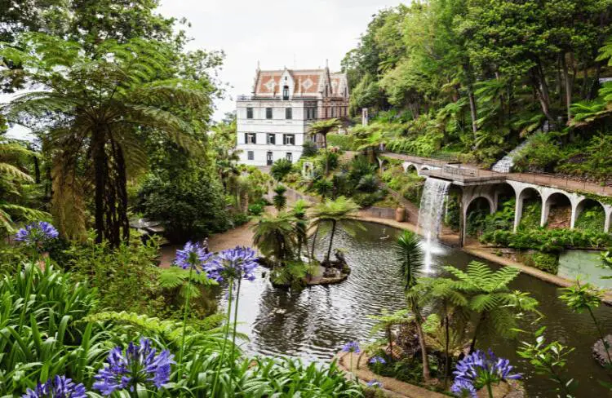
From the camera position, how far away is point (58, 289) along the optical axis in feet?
16.5

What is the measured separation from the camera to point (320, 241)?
1958cm

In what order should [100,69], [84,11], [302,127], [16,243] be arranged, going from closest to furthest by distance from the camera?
[100,69], [16,243], [84,11], [302,127]

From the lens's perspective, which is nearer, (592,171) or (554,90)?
(592,171)

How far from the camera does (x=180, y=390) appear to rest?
3.82m

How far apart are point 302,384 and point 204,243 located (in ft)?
38.4

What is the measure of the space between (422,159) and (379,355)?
18.3m

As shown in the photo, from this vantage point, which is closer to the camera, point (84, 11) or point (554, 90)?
point (84, 11)

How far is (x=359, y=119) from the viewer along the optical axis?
45.6 metres

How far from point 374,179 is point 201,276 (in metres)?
19.4

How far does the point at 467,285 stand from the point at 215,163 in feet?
50.1

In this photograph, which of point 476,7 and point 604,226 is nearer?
point 604,226

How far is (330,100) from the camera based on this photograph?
4131 centimetres

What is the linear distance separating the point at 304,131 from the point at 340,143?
3263 millimetres

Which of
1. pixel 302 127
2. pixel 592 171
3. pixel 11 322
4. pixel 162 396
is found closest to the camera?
pixel 162 396

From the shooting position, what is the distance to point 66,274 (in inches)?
220

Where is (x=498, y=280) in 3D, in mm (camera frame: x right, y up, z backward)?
(3324, -1412, -8680)

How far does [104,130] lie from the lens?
816 cm

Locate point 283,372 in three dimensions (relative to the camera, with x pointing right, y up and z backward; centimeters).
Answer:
(-21, -166, -483)

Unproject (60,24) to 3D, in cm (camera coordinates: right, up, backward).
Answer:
(-683, 488, -1405)

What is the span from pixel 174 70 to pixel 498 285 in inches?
410

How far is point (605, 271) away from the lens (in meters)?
14.3

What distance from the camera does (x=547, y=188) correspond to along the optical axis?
695 inches
